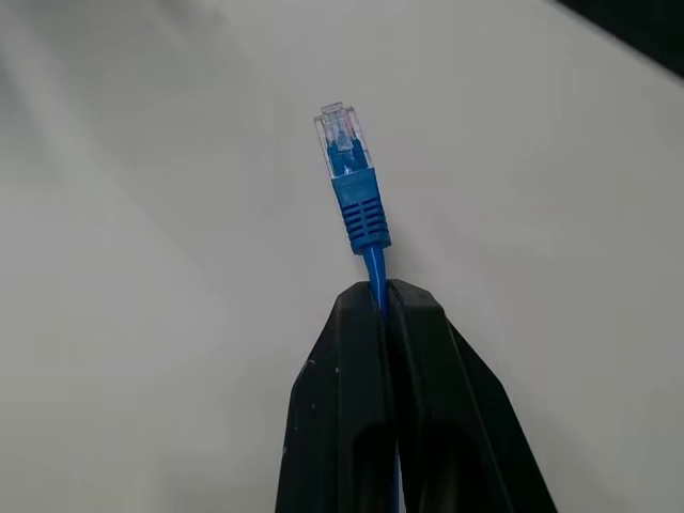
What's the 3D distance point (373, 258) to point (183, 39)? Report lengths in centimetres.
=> 13.9 centimetres
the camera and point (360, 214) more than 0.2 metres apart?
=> no
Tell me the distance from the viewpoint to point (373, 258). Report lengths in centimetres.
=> 10.5 centimetres
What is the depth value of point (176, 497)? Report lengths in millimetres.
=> 100 millimetres
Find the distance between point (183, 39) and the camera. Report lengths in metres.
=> 0.177 metres
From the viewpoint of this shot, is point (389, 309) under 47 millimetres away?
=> no
